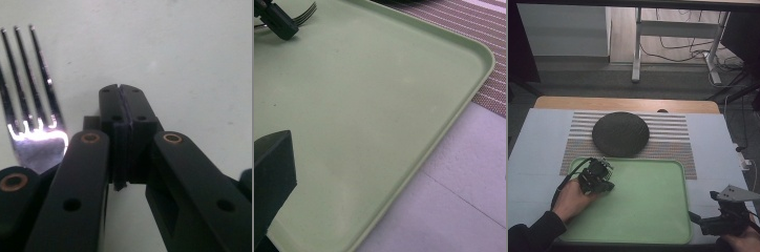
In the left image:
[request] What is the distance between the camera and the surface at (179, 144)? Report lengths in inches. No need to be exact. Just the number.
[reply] 3
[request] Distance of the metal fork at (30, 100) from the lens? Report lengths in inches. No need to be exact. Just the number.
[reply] 4
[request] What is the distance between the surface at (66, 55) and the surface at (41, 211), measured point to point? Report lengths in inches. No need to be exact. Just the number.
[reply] 3
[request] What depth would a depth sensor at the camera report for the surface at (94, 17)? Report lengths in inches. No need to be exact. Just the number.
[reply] 4
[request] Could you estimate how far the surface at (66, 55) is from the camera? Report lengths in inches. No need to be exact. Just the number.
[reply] 4
